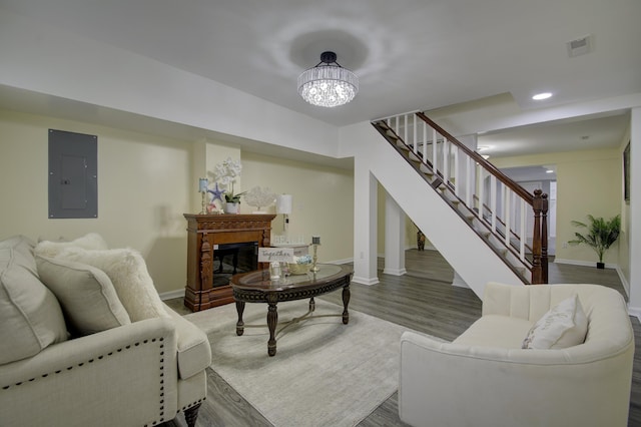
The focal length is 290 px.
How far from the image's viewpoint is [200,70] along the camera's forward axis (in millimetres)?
3139

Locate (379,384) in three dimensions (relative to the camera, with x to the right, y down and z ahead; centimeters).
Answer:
(40, 117, 195)

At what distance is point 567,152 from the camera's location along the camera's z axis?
21.4ft

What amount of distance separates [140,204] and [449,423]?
12.5 feet

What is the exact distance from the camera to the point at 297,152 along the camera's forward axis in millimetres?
4715

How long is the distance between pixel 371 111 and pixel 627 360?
12.9ft

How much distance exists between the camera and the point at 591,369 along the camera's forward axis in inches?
36.6

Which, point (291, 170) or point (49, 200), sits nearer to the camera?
point (49, 200)

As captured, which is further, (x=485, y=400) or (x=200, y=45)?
(x=200, y=45)

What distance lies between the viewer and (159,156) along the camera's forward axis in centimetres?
375

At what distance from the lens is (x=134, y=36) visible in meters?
2.51

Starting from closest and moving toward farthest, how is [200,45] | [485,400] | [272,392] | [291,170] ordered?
1. [485,400]
2. [272,392]
3. [200,45]
4. [291,170]

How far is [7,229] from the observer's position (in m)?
2.78

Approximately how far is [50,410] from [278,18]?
8.67 ft

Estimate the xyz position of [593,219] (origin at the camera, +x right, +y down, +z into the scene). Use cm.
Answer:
(585, 12, 614)

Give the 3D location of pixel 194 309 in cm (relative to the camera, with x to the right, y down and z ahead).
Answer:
(-148, 113, 338)

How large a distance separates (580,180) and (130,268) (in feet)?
27.6

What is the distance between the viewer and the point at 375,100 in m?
3.88

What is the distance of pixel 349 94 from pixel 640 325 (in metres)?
3.88

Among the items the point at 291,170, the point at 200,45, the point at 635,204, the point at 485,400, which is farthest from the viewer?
the point at 291,170

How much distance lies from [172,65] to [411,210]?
341 cm

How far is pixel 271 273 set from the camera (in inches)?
107

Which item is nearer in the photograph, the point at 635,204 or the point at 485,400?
the point at 485,400
